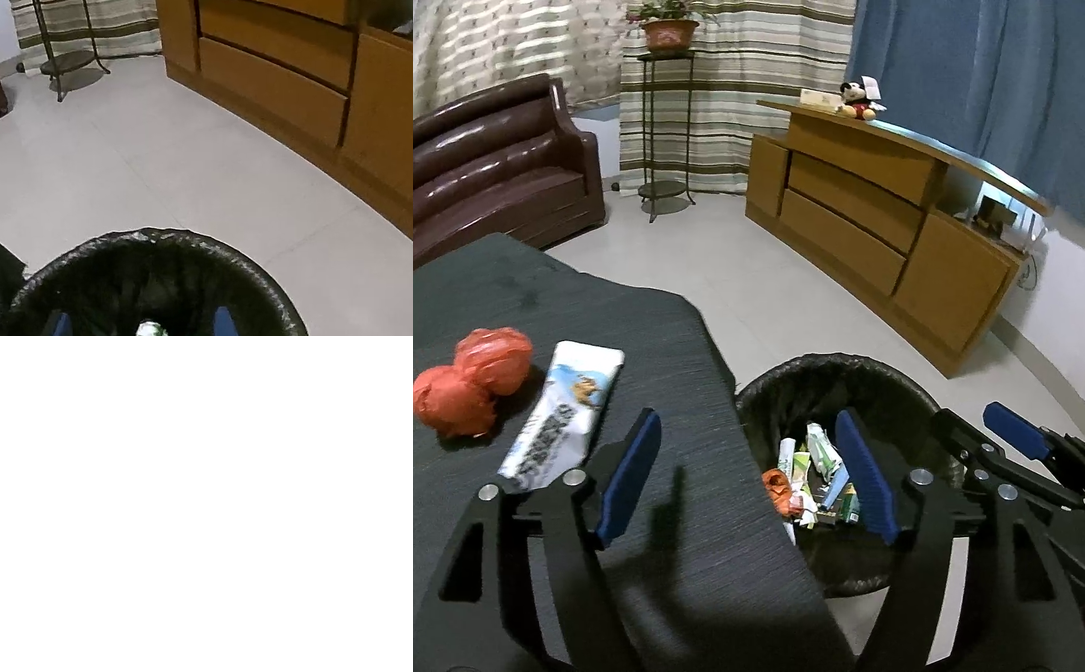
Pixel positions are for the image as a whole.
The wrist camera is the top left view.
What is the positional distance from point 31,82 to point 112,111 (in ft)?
2.484

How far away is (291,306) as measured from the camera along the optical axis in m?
0.228

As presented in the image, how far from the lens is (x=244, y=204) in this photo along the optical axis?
1.047m

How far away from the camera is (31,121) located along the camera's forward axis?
1.534 m

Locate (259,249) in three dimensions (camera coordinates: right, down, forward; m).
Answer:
(0.135, 0.200, 0.909)

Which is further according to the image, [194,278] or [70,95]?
[70,95]

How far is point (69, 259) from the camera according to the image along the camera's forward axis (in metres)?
0.282

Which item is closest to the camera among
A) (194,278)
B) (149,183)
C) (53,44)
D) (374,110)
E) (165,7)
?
(194,278)

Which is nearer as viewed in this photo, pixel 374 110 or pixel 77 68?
pixel 374 110

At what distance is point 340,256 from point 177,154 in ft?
2.074

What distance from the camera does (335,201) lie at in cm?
103.8

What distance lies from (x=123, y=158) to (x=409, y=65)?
938 mm

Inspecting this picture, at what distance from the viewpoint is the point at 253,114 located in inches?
53.03

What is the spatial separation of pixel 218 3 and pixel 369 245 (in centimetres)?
89.5

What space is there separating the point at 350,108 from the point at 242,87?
1.532ft

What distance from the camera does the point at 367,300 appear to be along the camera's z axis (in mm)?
768

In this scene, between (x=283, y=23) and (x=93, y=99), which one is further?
(x=93, y=99)

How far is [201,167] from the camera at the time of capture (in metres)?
1.196

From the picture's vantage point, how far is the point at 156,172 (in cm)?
118.5

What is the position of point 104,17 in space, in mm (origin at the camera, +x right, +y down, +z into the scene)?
(-512, -832, 1834)

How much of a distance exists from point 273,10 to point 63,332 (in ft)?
3.539

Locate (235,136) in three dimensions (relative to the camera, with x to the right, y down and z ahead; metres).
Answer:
(0.103, -0.114, 1.325)

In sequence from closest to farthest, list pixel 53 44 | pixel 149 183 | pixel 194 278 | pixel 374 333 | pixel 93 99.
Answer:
pixel 194 278 < pixel 374 333 < pixel 149 183 < pixel 93 99 < pixel 53 44
